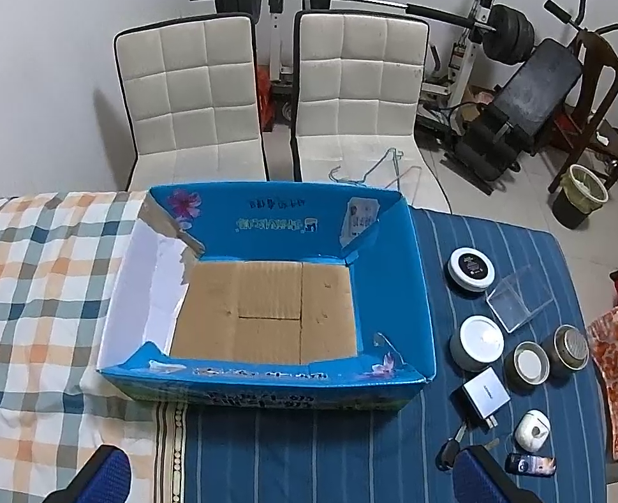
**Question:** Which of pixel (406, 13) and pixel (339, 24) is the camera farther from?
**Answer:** pixel (406, 13)

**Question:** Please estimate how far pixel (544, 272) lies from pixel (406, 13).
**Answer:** 1598 mm

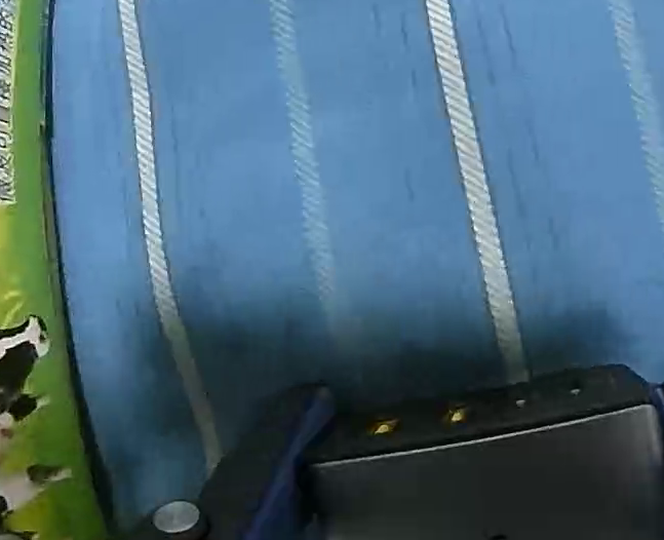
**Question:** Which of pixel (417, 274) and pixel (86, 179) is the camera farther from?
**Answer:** pixel (86, 179)

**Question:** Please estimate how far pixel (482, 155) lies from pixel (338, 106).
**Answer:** 30 mm

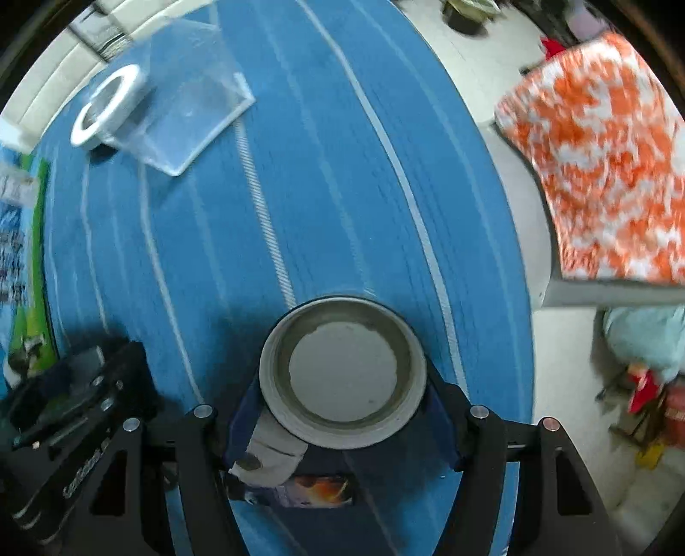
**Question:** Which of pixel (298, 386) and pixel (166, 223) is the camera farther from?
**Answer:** pixel (166, 223)

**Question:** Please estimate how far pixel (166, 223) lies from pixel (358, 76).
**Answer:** 145 mm

